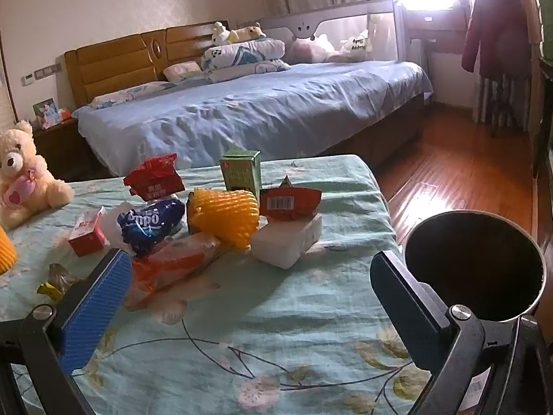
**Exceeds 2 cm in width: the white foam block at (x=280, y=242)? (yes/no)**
yes

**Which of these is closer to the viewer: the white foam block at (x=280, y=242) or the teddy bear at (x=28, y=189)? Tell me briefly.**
I'd say the white foam block.

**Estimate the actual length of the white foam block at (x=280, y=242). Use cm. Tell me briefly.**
Maybe 7.5 cm.

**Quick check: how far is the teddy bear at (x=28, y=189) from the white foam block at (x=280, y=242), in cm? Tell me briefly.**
I get 52.6 cm.

